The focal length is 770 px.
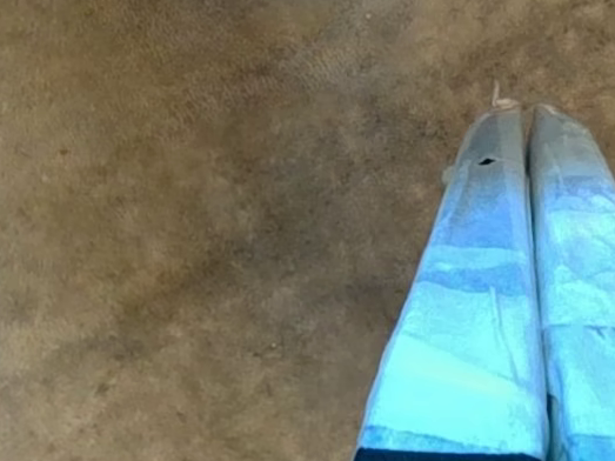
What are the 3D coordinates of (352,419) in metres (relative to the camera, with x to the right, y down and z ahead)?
(0.036, 0.139, 0.577)

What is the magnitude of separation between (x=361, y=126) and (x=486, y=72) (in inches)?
3.61

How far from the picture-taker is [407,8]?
0.487m

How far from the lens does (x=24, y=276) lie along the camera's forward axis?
23.27 inches

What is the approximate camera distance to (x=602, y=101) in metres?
0.477

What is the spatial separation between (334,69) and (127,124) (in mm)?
147

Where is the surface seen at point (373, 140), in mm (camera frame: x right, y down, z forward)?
(46, -61, 515)

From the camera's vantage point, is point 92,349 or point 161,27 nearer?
point 161,27

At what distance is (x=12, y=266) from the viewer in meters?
0.590

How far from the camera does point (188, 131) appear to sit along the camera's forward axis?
21.20 inches

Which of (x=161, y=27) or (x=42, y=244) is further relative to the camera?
(x=42, y=244)

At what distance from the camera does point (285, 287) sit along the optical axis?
55.6 cm

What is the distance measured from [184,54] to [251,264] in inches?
5.94

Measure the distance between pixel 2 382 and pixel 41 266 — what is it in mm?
98

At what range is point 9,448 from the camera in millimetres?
632

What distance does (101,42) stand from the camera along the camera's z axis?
534 mm

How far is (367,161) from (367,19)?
0.096 metres

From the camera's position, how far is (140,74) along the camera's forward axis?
534 millimetres

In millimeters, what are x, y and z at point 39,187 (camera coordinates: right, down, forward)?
(-181, -31, 570)

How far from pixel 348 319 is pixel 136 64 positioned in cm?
22.8
